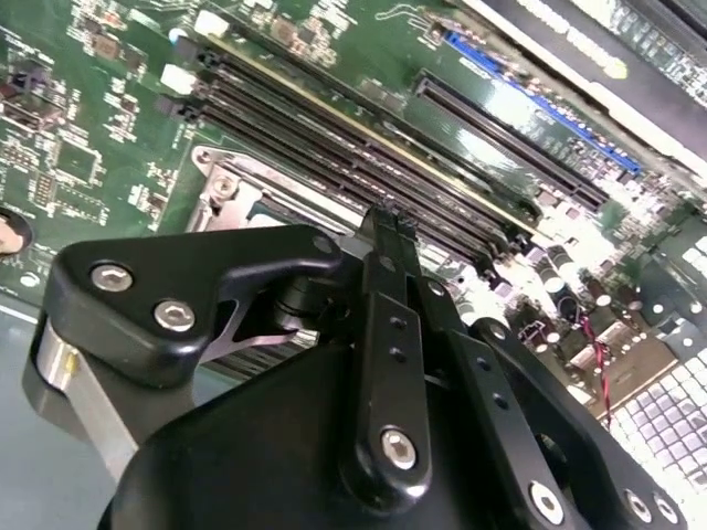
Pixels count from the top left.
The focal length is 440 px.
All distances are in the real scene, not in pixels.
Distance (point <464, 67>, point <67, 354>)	14.8 centimetres
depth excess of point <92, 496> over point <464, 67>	11.8 centimetres
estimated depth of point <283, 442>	6.4 centimetres
